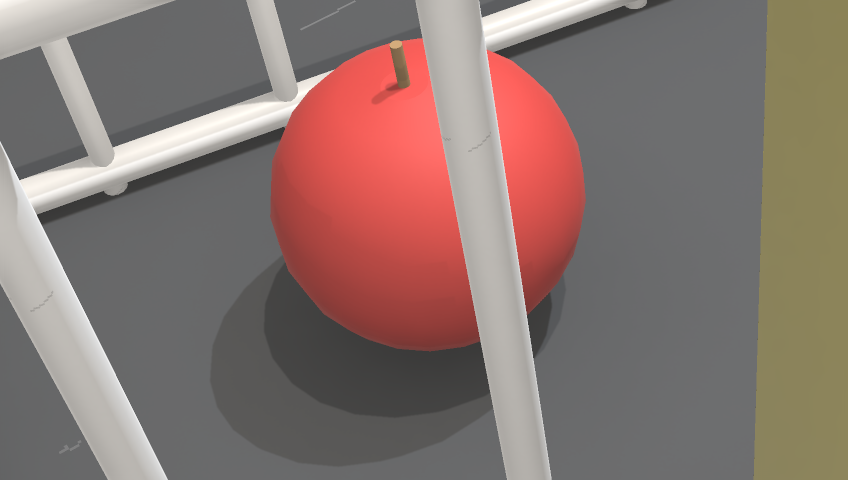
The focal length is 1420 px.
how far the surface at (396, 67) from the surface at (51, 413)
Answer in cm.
About 11.5 centimetres.
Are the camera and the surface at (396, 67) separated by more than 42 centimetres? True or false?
False.
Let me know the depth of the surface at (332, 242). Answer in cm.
About 27.9 centimetres.
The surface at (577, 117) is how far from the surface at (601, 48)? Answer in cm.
About 2.8 centimetres.
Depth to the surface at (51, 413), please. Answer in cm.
About 32.0 centimetres.
